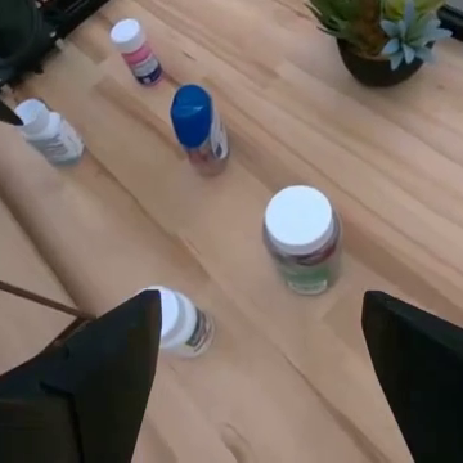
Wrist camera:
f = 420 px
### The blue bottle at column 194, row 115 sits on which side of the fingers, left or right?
left

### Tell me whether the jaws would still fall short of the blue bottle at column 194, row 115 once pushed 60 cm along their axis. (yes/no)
No.

